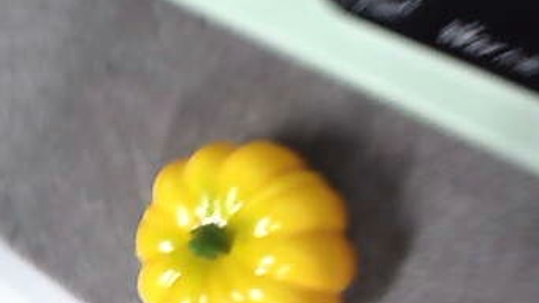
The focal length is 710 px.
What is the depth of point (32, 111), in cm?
35.9
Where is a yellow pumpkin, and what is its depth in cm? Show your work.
Pixel: (243, 246)
Edges: (137, 255), (350, 246)
Size in the image = √((350 − 137)² + (255 − 246)²) = 213 px
Actual size ≈ 7.8 cm
Distance from the camera = focal length × actual size / size in the image = 710 × 7.8 / 213 = 26.0 cm
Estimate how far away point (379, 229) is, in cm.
27.3
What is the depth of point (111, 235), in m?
0.330
